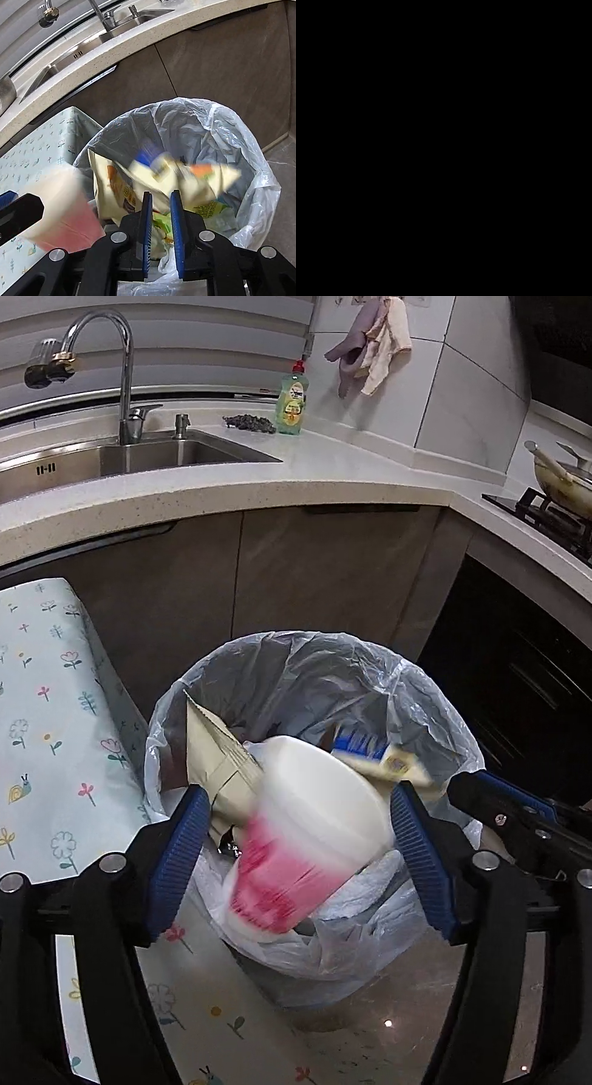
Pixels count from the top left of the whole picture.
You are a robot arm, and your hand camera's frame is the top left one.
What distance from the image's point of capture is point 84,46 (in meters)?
0.823

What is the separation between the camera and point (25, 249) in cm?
21.4

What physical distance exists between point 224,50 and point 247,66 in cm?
11.0

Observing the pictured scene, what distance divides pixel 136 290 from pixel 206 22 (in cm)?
57.0

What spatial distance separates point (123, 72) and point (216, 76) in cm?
28.3

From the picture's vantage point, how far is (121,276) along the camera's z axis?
6.6cm

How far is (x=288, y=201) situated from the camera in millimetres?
715

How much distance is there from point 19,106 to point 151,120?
0.471m

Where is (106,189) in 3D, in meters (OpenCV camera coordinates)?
(-0.052, 0.052, 0.242)

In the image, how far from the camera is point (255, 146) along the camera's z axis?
17.8cm

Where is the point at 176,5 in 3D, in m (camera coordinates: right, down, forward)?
(0.088, -0.481, 0.550)

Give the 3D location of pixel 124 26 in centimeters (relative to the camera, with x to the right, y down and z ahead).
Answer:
(-11.2, -54.0, 77.4)

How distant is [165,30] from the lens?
0.431 metres

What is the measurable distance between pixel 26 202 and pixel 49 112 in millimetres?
442

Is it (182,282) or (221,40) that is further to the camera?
(221,40)

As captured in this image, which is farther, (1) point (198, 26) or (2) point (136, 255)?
(1) point (198, 26)

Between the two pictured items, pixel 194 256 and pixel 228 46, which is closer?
pixel 194 256

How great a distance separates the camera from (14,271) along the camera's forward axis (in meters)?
0.194

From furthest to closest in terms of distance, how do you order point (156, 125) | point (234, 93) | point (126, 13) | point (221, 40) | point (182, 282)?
1. point (126, 13)
2. point (234, 93)
3. point (221, 40)
4. point (156, 125)
5. point (182, 282)

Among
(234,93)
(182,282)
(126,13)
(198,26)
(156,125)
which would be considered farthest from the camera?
(126,13)

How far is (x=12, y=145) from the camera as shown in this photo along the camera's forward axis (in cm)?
52.0

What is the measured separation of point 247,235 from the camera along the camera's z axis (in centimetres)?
13.9

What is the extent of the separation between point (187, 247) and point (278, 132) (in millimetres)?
993
